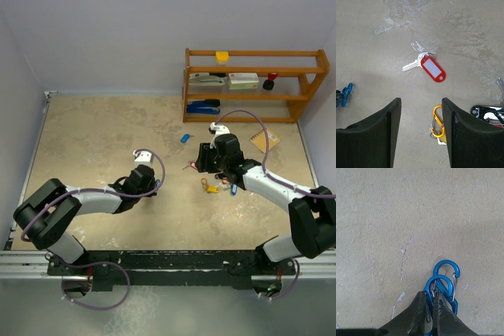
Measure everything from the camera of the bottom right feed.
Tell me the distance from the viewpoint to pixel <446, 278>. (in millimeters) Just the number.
152

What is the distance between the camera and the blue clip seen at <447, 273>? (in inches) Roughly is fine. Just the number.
6

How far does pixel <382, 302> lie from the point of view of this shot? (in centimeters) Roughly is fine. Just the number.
15

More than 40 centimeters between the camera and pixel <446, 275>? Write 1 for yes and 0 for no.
0

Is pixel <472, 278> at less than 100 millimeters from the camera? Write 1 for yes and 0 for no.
0

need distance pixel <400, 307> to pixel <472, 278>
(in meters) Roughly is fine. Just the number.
0.07

